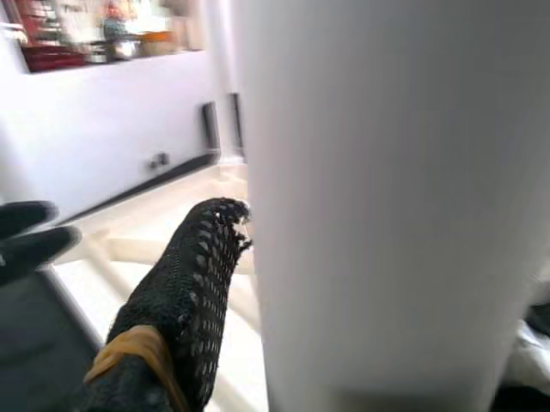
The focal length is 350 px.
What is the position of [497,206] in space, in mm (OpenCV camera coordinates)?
(27, 0, 43)

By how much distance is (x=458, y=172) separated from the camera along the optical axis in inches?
1.61

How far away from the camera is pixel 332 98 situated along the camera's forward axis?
0.142 ft

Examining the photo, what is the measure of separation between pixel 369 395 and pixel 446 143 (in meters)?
0.046

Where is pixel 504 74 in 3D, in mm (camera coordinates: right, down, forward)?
(24, -14, 37)

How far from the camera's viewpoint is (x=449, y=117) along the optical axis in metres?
0.039

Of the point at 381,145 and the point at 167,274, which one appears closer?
the point at 381,145

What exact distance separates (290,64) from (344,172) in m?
0.016

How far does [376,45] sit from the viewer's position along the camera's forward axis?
0.123 feet

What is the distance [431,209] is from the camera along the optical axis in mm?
43

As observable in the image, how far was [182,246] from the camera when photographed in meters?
0.069

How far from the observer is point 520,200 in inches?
1.69

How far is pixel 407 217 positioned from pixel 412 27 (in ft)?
0.072

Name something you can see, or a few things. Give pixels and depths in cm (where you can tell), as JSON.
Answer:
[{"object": "thick white table leg", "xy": [387, 196], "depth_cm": 4.5}, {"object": "tan band", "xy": [129, 348]}]

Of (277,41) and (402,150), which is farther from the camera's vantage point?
(277,41)

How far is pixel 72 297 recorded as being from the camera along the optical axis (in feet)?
1.273
